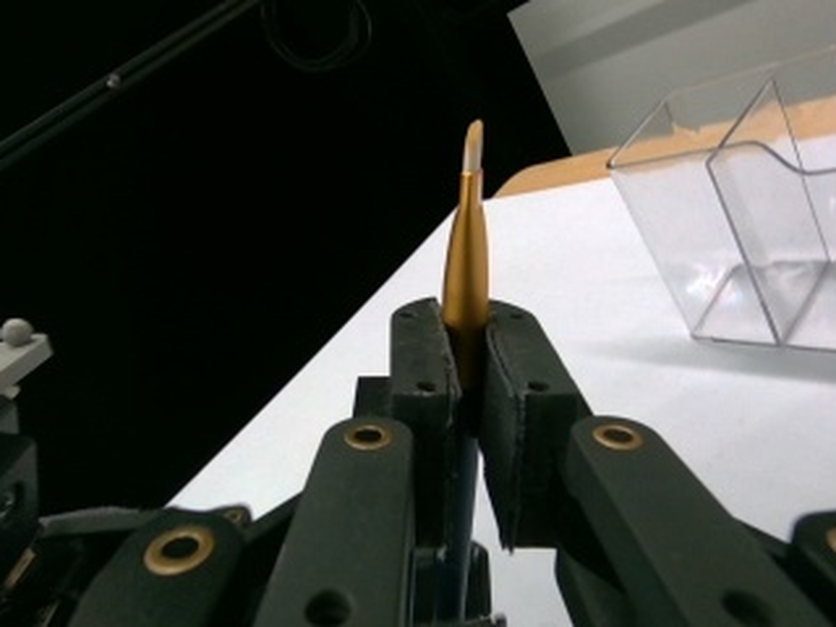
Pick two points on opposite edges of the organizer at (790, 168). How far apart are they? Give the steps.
Real size ~ 11.3 cm
Edge pixels: (786, 61), (786, 346)
Apparent size = 346 - 61 = 285 px
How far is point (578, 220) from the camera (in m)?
0.438
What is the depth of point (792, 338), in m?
0.232
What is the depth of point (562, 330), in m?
0.341
